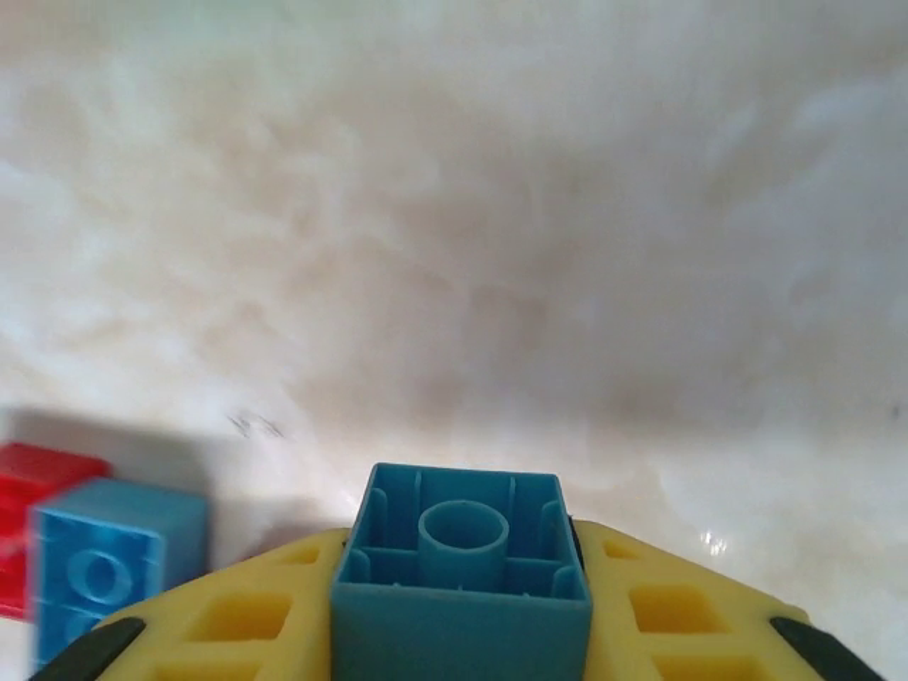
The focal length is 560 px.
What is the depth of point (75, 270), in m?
0.143
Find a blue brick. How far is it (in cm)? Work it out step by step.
Location: (427, 549)
Edges: (336, 572), (582, 572)
Apparent span = 582 - 336 = 246 px
Physical span: about 3.2 cm
Distance = focal length * physical span / apparent span = 560 * 3.2 / 246 = 7.3 cm
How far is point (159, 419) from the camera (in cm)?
14.6
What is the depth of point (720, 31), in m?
0.118
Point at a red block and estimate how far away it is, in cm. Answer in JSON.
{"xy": [36, 474], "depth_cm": 13.6}
